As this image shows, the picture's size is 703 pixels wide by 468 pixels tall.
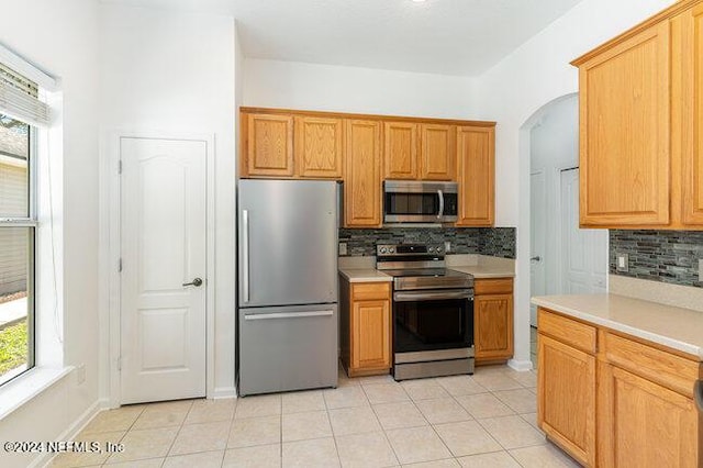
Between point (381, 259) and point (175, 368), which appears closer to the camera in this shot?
point (175, 368)

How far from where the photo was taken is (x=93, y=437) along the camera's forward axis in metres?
2.32

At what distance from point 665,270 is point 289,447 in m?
2.45

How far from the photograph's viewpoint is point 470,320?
3295 mm

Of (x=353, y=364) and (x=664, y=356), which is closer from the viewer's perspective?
(x=664, y=356)

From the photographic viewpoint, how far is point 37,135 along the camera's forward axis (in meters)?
2.18

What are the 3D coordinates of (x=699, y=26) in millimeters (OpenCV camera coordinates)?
(1553, -925, 1606)

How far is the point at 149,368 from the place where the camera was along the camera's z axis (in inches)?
108

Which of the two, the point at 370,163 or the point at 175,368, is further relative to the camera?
the point at 370,163

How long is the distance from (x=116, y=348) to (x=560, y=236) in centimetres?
459

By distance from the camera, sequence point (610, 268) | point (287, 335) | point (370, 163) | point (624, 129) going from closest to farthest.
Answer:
point (624, 129)
point (610, 268)
point (287, 335)
point (370, 163)

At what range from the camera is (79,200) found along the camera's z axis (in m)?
2.41

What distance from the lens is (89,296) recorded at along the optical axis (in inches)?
99.5

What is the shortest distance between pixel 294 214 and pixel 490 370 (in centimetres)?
233

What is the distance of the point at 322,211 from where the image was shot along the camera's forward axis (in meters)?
2.92

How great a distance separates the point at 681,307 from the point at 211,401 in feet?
10.3

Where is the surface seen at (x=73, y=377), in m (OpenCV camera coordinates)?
(-1.80, 0.93, 2.33)

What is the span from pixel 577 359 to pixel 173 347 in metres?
2.73

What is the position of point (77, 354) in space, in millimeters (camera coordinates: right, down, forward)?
(-1814, 796, 2381)

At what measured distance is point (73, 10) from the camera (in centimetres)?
233

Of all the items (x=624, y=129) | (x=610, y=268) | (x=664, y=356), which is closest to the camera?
(x=664, y=356)

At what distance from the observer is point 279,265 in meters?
2.86

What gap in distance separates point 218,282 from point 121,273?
0.69m
